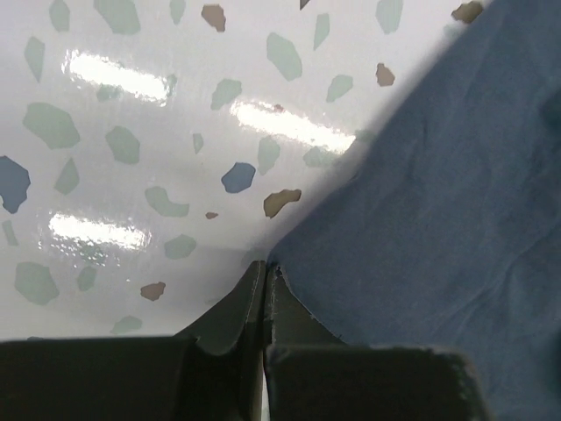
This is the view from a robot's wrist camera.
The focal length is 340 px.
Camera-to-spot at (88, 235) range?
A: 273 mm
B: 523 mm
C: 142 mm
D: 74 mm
C: 142 mm
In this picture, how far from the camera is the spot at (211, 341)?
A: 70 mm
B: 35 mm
A: 70 mm
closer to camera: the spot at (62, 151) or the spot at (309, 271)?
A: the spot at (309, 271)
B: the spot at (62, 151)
B: the spot at (62, 151)
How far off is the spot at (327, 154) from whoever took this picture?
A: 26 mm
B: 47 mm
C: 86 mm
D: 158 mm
D: 158 mm
